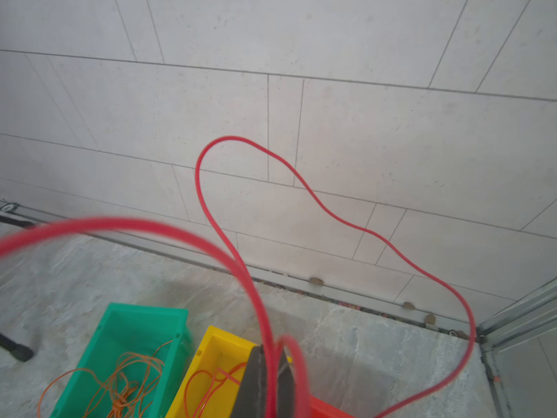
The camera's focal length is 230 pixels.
Would the green bin at [134, 328] be too far away for the gripper fingertips to reach if they can move at most 18cm in a straight line? Reply YES or NO.
YES
right or left: where does the green bin at [134, 328] have to go to get to the yellow bin at [223, 350]?
Right
Can you tell me whether moving the gripper 20cm forward would leave its fingertips short of the yellow bin at [223, 350]? Reply YES or NO.
NO
